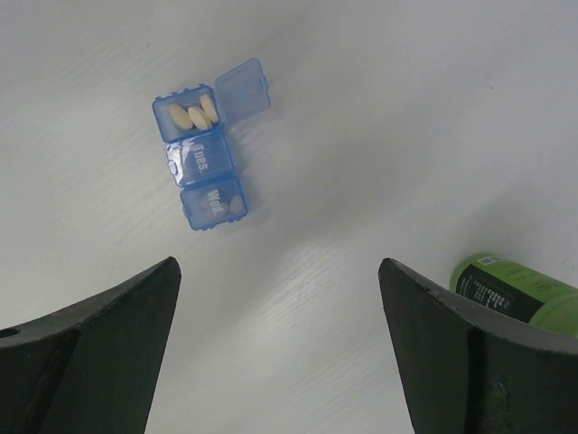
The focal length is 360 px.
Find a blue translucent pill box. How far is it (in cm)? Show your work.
Pixel: (201, 157)
Edge pixels: (204, 85), (247, 212)
Apparent size = sqrt((247 - 204)^2 + (212 - 85)^2) = 134 px
Physical size: about 8.3 cm
Distance from the camera = focal length * physical size / apparent size = 360 * 8.3 / 134 = 22.3 cm
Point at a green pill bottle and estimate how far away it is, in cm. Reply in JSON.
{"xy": [512, 289], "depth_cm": 20.0}
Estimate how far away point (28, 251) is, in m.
0.248
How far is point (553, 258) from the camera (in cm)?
25.9
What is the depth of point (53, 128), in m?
0.236
